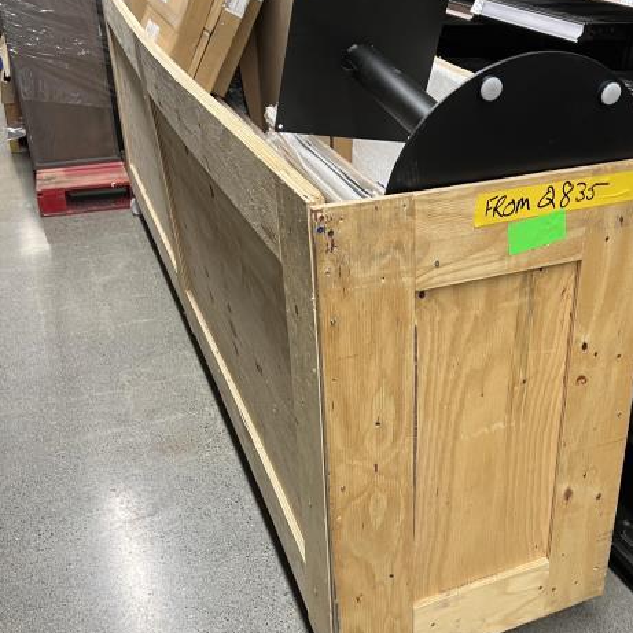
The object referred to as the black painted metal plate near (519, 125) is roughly 1.4 ft long.
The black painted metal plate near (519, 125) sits 6.2 ft from the camera.
